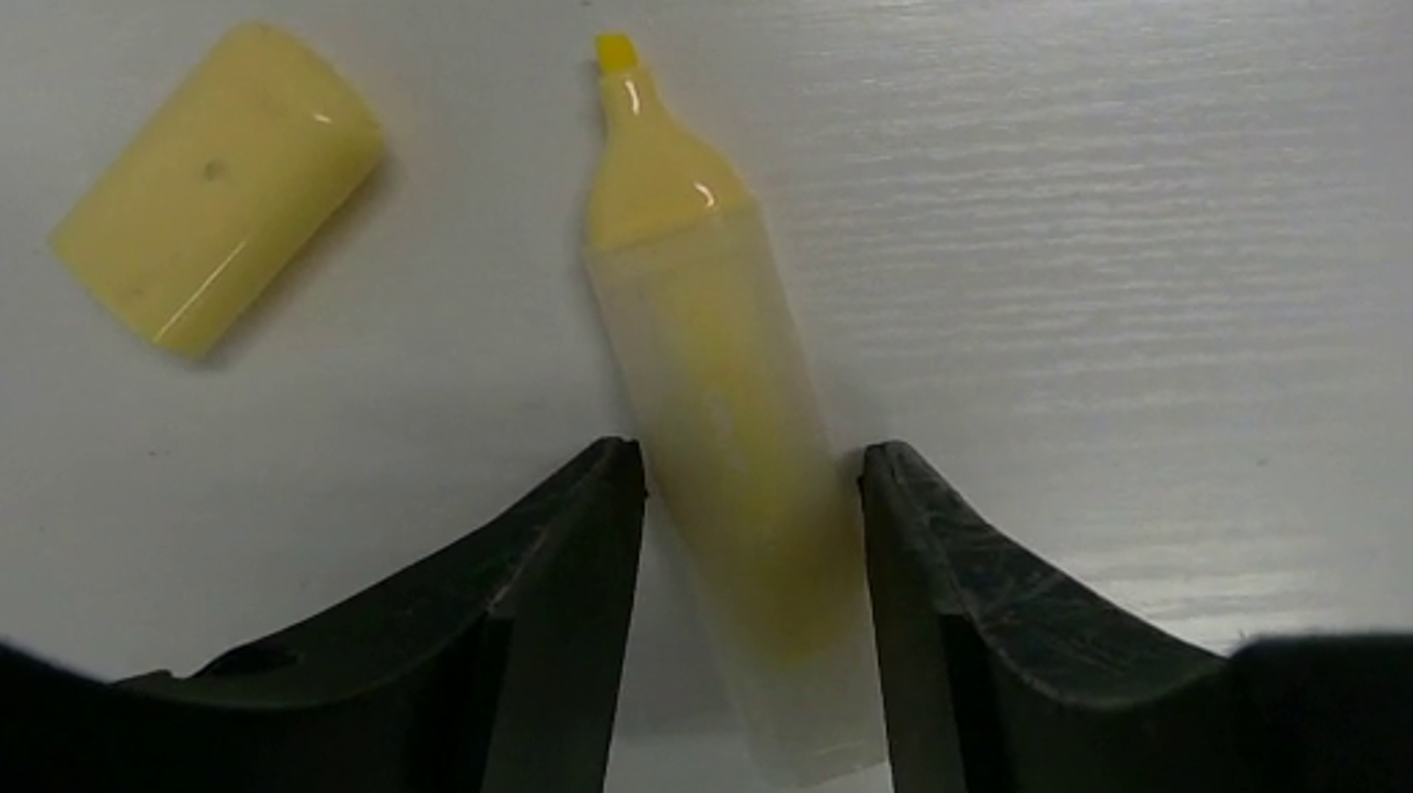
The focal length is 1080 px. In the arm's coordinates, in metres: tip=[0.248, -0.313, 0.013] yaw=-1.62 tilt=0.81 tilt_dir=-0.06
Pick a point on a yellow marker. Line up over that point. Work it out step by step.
Yellow marker: at (681, 264)
Where the gripper would land: (742, 458)
Error right in the picture ≈ -0.007 m
Error up in the picture ≈ 0.027 m
Picture right, in the arm's axes = (cos(yaw), sin(yaw)) = (cos(-1.62), sin(-1.62)) = (-0.049, -0.999)
Picture up, in the arm's axes = (-sin(yaw), cos(yaw)) = (0.999, -0.049)
Move = error right * picture right + error up * picture up = -0.007 * (-0.049, -0.999) + 0.027 * (0.999, -0.049) = (0.027, 0.006) m
Goal = tip + move = (0.248, -0.313) + (0.027, 0.006) = (0.275, -0.307) m
Length of the move = sqrt(0.027^2 + 0.006^2) = 0.028 m
Lined up before the move (within 0.02 m)? 0.028 >= 0.02, so no
